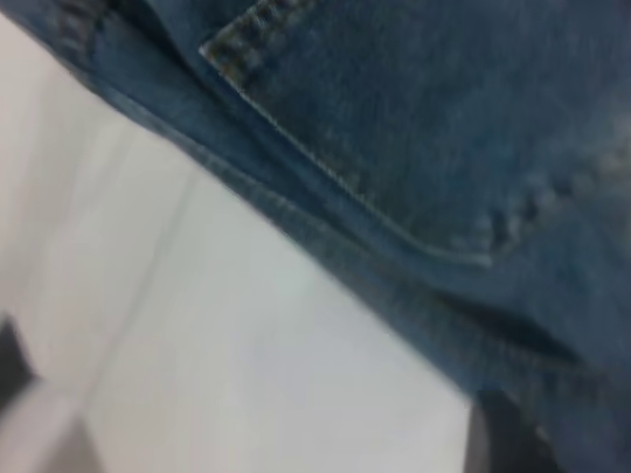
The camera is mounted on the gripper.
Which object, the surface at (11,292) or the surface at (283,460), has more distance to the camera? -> surface at (11,292)
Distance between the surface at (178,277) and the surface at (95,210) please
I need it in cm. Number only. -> 9.1
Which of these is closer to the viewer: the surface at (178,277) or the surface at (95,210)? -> surface at (178,277)
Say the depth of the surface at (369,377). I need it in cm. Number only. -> 28.2
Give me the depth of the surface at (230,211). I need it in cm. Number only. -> 34.8
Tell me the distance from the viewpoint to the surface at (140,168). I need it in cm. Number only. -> 40.1
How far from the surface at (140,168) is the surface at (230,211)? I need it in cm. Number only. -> 8.2
